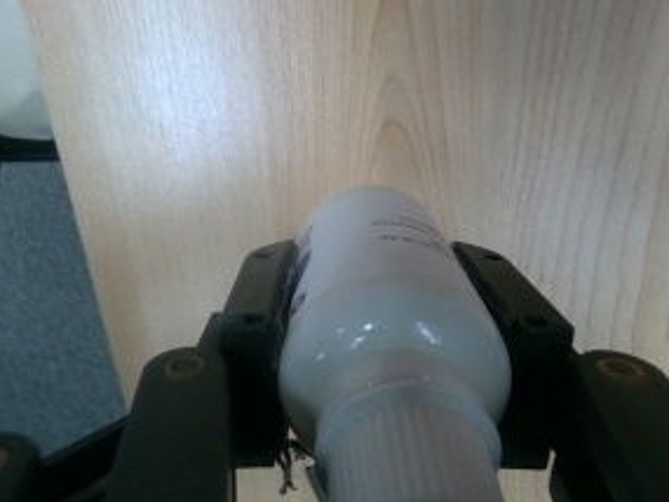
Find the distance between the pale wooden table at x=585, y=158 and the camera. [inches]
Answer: 7.5 inches.
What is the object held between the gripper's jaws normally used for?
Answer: Holding liquids
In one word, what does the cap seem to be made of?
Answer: Plastic
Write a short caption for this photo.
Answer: A black gripper holds a whitish bottle with a ribbed cap over a pale wood-grain table.
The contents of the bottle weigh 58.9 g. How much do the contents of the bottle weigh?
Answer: The contents of the bottle weigh 58.9 g.
